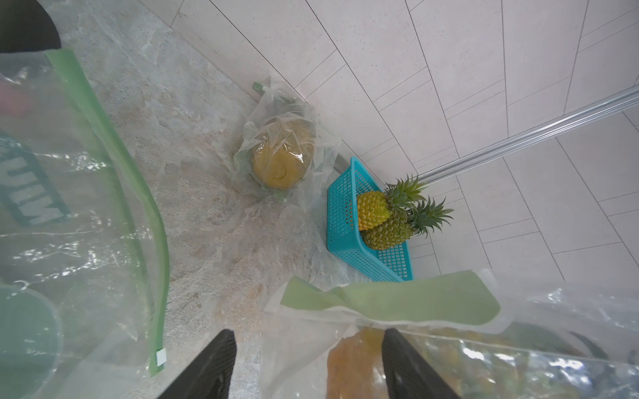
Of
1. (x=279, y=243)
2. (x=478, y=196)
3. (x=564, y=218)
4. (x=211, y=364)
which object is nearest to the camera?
(x=211, y=364)

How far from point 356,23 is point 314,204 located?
0.35 metres

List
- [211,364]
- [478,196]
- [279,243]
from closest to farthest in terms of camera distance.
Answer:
[211,364] → [279,243] → [478,196]

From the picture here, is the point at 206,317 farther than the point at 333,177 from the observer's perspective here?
No

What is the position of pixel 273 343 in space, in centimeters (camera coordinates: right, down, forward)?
(-5.6, 18.8, 33.4)

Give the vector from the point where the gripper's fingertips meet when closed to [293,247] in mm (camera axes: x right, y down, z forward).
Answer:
(-34, 23, 352)

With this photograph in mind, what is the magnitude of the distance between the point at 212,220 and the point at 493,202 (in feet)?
2.59

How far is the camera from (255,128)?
401mm

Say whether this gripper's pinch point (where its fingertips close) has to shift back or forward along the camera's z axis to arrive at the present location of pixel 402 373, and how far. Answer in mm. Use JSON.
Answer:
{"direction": "back", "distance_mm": 23}

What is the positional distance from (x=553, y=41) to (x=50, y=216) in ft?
2.73

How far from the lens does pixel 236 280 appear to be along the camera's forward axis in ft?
1.07

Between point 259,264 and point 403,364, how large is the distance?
0.32 meters

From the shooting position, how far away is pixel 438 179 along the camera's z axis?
79.3cm

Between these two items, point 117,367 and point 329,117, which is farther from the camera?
point 329,117

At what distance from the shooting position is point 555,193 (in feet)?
1.99

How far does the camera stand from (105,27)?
29.2 centimetres

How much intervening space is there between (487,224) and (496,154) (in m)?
0.21

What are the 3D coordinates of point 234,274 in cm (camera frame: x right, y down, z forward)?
(-11.2, 9.0, 33.0)

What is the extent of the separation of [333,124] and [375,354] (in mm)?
560

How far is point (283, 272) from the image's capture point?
0.41m

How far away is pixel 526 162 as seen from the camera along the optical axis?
663 millimetres

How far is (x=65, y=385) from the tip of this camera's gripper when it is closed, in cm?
23.5

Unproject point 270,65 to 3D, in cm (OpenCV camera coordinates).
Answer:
(-8.4, -28.4, 47.0)

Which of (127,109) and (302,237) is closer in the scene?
(127,109)

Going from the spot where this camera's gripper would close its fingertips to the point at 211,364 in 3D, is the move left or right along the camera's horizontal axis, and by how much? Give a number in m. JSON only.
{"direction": "left", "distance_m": 0.032}

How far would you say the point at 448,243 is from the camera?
28.53 inches

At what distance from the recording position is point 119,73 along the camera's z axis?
0.29 meters
